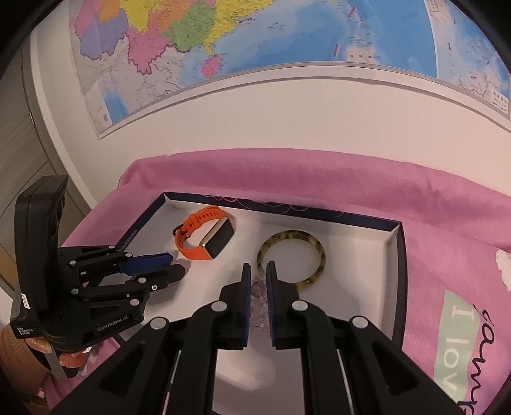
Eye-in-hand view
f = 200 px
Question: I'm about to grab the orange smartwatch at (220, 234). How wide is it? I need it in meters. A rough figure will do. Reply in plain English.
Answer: The estimated width of the orange smartwatch at (220, 234) is 0.06 meters.

